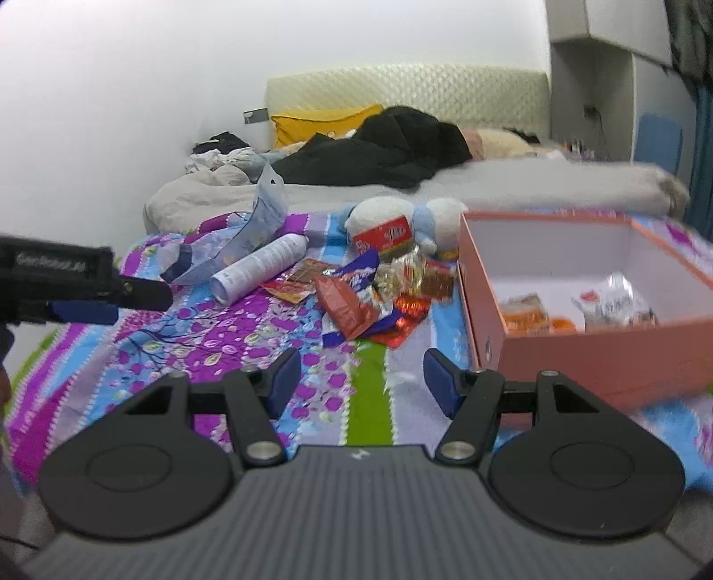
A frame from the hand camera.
1. what depth is point <468, 44> at
About 163 centimetres
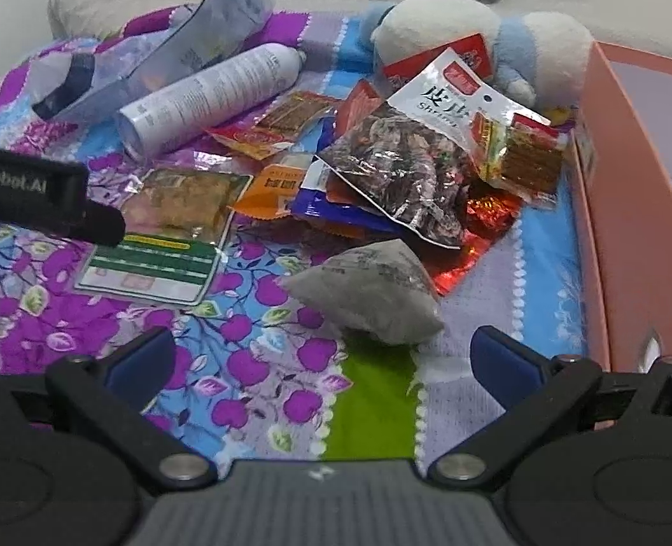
2. what depth is point <648, 60> at
About 29 centimetres
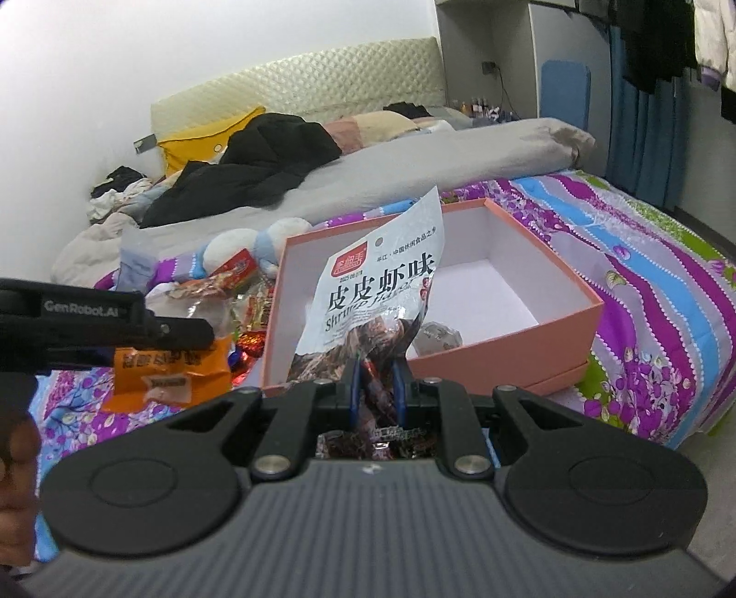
3. what depth is point <451, 337> at
About 38 centimetres
